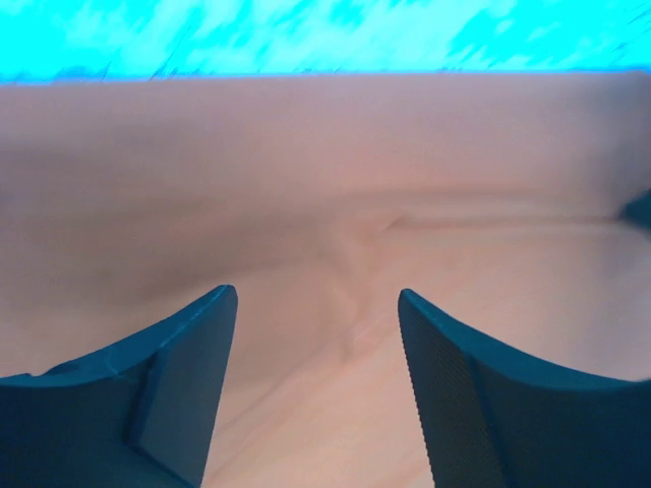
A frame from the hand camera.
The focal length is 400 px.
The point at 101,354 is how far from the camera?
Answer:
8.3 cm
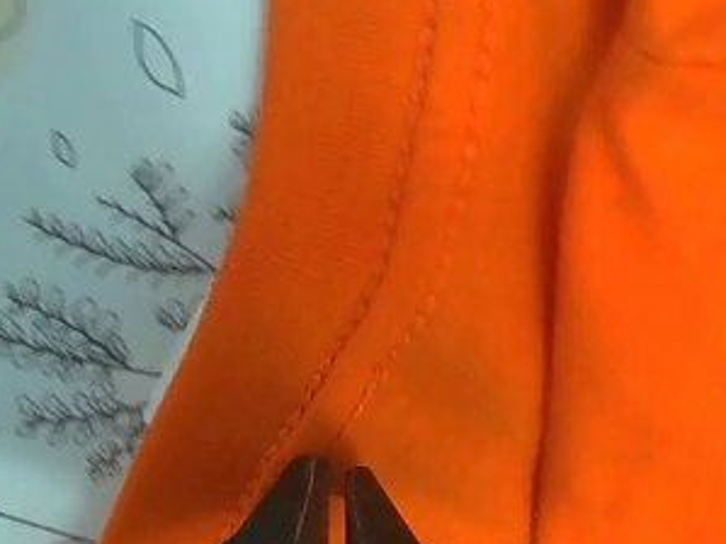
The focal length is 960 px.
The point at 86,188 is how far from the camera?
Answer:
13.1 cm
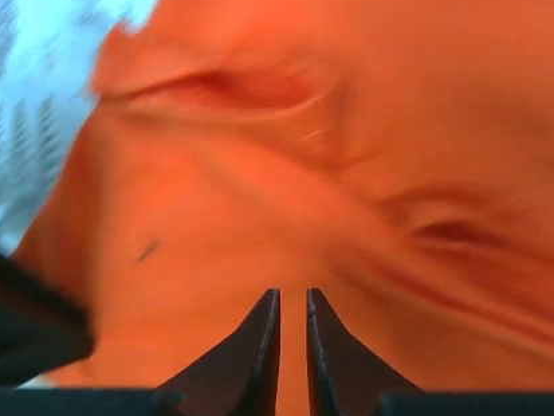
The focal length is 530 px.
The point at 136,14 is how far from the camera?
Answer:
24.1 cm
